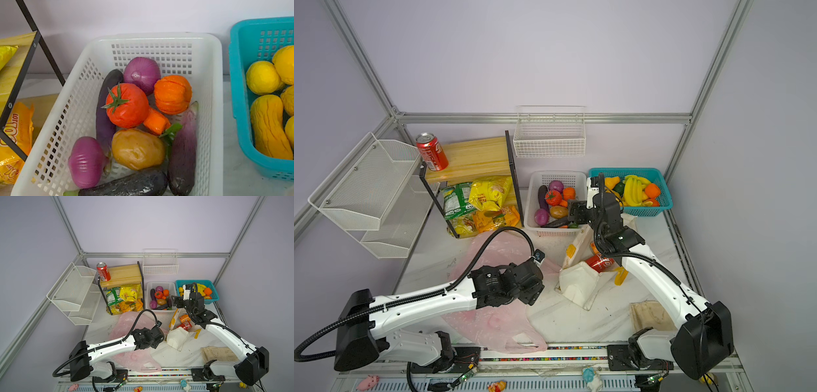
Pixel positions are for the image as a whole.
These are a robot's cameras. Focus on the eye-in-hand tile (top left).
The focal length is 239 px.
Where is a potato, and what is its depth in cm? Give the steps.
Position in the image: (136, 148)
Edge pixels: (112, 141), (164, 159)
Apparent size = sqrt((164 - 112)^2 + (159 - 141)^2) = 55 px
Physical size: about 8.7 cm
Distance = focal length * physical size / apparent size = 239 * 8.7 / 55 = 37.8 cm
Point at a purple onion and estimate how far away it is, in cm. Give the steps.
Position in the image: (86, 161)
Edge pixels: (70, 155), (102, 170)
Apparent size = sqrt((102 - 70)^2 + (170 - 155)^2) = 35 px
Physical size: about 5.5 cm
Distance = focal length * physical size / apparent size = 239 * 5.5 / 35 = 37.6 cm
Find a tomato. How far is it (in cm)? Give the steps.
Position in the image: (125, 105)
Edge pixels: (106, 111), (148, 99)
Apparent size = sqrt((148 - 106)^2 + (111 - 99)^2) = 44 px
Physical size: about 7.2 cm
Distance = focal length * physical size / apparent size = 239 * 7.2 / 44 = 39.1 cm
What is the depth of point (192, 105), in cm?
43.8
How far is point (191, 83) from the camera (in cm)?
47.7
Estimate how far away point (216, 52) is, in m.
0.40
